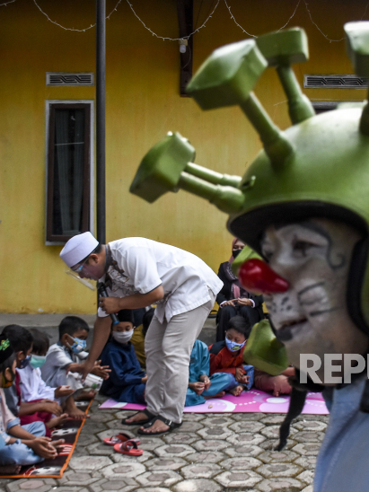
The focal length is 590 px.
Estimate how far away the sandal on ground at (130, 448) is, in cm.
421.1
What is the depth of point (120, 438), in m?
4.441
